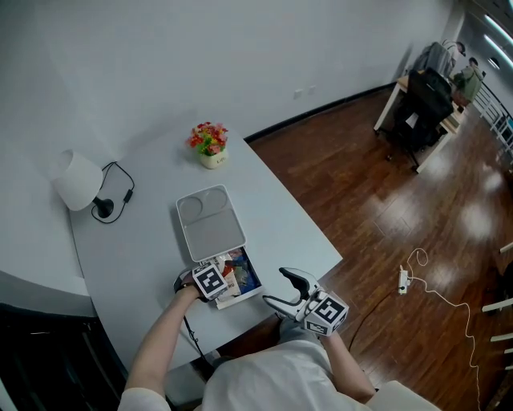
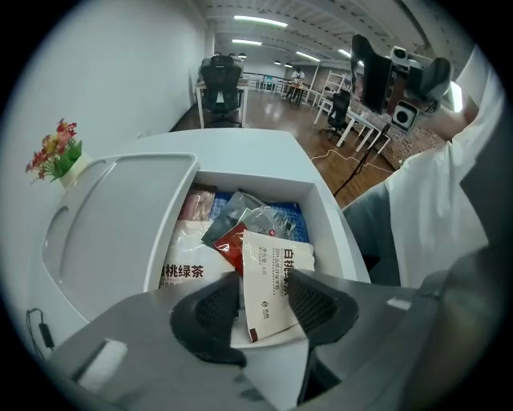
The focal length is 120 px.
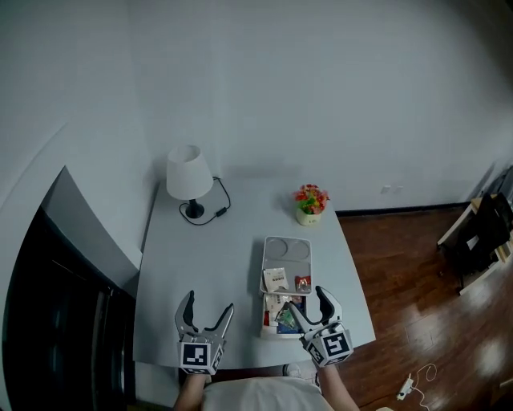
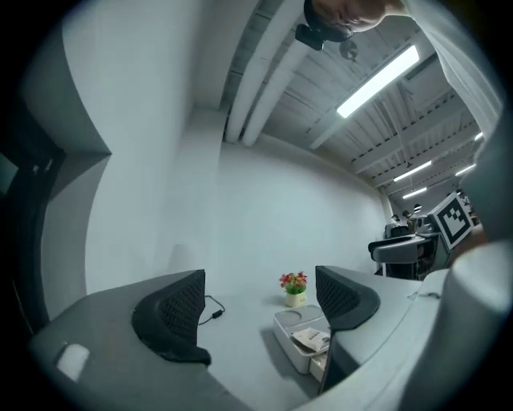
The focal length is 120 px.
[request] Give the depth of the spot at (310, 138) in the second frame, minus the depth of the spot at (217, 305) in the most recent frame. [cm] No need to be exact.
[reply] 157 centimeters.
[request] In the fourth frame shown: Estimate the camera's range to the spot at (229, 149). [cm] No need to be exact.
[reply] ~141 centimeters.
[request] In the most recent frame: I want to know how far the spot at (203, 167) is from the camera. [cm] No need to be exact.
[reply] ~99 centimeters.
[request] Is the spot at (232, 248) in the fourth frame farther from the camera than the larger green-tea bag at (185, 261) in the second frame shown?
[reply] Yep.
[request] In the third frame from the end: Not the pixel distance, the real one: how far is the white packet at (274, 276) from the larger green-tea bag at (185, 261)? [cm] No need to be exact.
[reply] ~8 centimeters.
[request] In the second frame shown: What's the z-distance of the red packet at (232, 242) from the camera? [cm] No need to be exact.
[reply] ~12 centimeters.
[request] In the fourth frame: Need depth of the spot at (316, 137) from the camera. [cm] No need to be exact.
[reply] ~177 centimeters.
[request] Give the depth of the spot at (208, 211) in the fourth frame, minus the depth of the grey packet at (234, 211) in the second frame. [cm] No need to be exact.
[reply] 77 centimeters.
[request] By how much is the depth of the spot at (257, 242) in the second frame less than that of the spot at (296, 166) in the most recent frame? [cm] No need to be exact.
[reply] 168 centimeters.
